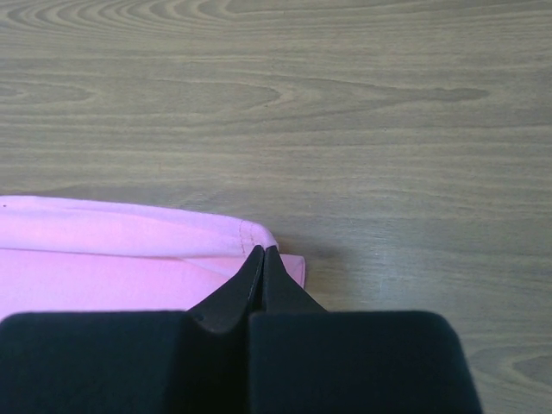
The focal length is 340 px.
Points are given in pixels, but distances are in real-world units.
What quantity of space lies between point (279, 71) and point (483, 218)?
0.17 meters

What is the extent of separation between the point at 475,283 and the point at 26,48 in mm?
390

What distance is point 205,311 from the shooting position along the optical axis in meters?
0.08

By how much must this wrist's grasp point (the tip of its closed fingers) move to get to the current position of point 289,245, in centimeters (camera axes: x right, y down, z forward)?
(1.3, 0.4, 7.0)

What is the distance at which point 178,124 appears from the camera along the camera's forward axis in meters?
0.25

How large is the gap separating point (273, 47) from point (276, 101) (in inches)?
1.74

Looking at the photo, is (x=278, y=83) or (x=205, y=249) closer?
(x=205, y=249)

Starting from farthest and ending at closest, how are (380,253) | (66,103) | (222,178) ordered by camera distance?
(66,103), (222,178), (380,253)

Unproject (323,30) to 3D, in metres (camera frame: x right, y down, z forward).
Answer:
(0.033, -0.131, 0.248)

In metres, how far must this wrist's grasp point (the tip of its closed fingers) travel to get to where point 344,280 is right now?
0.08

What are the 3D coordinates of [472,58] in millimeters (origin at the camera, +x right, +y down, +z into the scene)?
(131, -102, 226)

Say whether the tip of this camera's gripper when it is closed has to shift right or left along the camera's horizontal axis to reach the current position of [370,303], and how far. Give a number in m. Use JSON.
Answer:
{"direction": "right", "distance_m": 0.061}

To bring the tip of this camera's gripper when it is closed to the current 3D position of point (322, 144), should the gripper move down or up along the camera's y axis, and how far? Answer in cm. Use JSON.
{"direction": "up", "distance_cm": 6.3}

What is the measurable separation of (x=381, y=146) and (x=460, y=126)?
0.05m

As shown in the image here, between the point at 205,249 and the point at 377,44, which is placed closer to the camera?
the point at 205,249

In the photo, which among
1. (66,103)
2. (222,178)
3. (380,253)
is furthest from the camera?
(66,103)

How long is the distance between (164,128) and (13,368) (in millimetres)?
240

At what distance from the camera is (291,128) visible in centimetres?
23.6

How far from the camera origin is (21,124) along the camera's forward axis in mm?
274

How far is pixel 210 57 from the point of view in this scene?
0.26 m

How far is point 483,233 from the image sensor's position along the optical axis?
0.20 meters

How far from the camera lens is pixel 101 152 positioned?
25.6cm

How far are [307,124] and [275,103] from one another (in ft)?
0.10

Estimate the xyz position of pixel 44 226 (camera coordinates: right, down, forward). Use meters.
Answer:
(-0.163, 0.012, 0.236)

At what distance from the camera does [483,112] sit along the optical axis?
0.714 feet

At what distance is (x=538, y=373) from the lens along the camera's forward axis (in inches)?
7.25
